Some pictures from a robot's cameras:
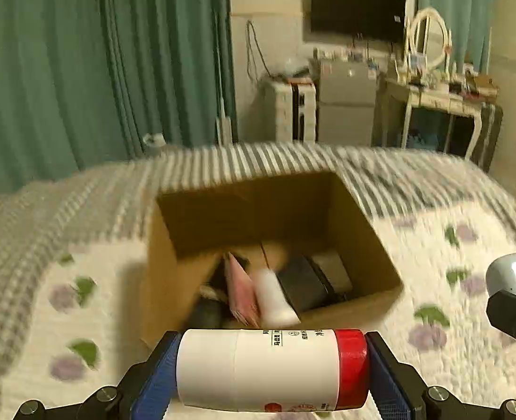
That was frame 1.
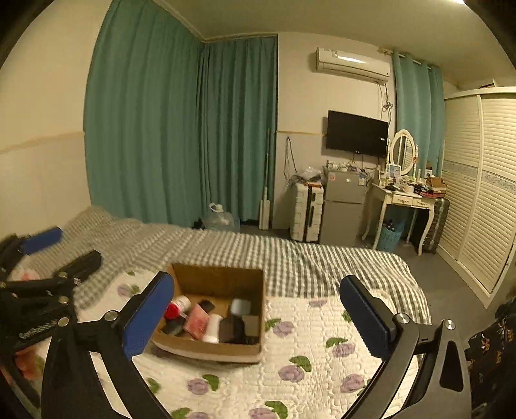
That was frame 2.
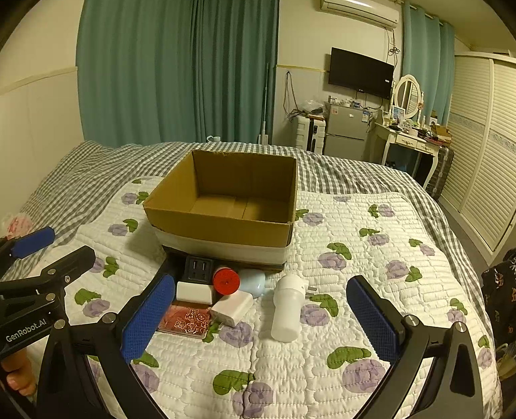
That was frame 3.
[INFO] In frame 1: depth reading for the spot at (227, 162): 55.8cm.
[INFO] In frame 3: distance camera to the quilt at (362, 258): 32.6cm.
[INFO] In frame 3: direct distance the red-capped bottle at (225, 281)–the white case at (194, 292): 4.9cm.
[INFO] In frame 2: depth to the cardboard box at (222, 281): 44.2cm.
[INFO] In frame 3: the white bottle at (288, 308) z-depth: 23.2cm.
